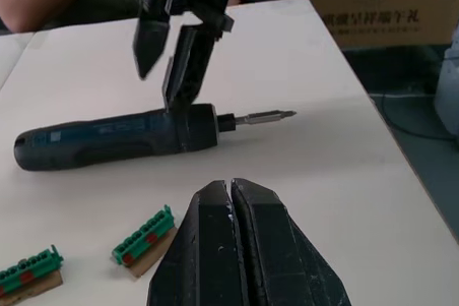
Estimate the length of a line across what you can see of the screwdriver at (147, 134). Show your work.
Actual size ≈ 24.7 cm
Endpoints: (14, 154), (294, 113)
Size in pixels = √((294 − 14)² + (154 − 113)²) = 283 px
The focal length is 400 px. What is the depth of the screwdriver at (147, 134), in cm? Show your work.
Distance from the camera = focal length × actual size ÷ size in pixels = 400 × 24.7 ÷ 283 = 34.9 cm
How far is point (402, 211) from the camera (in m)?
0.275
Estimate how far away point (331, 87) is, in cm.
39.3
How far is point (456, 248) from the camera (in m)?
0.250
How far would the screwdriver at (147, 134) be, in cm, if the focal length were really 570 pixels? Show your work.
Distance from the camera = focal length × actual size ÷ size in pixels = 570 × 24.7 ÷ 283 = 49.7 cm
